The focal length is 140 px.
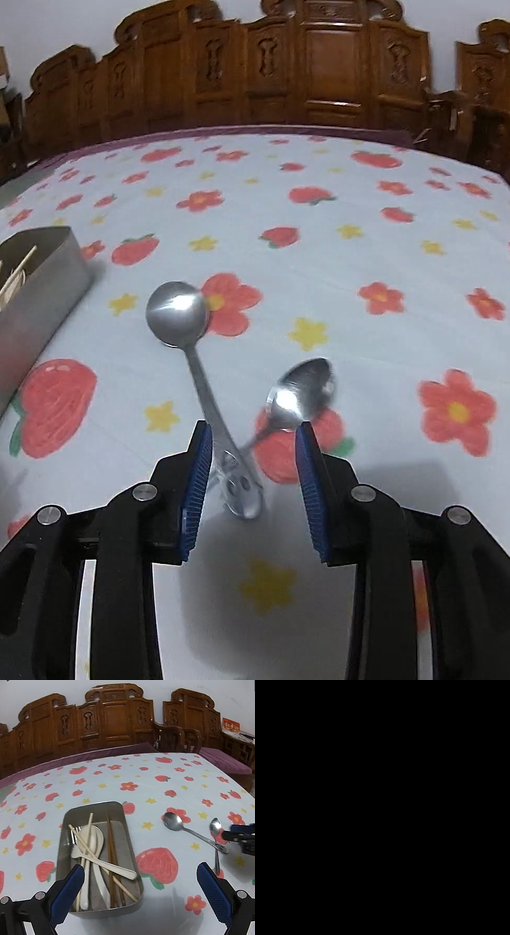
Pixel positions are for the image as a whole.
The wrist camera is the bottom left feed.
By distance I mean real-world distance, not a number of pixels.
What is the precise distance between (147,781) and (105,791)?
0.142 m

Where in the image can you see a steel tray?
(126, 829)

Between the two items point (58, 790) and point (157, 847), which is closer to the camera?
point (157, 847)

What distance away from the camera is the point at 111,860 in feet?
0.773

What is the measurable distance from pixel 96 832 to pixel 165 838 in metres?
0.140

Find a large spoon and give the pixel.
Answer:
[173, 820]

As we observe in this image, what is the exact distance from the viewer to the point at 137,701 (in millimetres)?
1089

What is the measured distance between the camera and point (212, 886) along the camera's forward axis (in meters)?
0.073

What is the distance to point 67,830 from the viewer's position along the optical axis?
0.273 meters

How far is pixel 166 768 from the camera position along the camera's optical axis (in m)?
0.560

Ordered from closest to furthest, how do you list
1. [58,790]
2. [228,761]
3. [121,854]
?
[121,854], [58,790], [228,761]

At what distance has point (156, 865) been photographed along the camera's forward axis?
0.239 m

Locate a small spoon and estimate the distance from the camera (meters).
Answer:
(215, 826), 0.281 meters

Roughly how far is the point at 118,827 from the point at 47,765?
43.97 inches

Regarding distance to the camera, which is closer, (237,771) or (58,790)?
(58,790)

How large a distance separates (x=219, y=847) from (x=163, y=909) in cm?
17.8

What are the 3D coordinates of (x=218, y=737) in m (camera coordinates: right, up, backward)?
(1.001, 0.845, -1.276)

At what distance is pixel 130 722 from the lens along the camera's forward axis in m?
1.175

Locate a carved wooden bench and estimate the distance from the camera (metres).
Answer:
[106,719], 1.137 metres

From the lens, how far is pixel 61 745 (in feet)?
3.824

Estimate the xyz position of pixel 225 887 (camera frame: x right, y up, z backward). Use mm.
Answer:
(60, -48, -64)
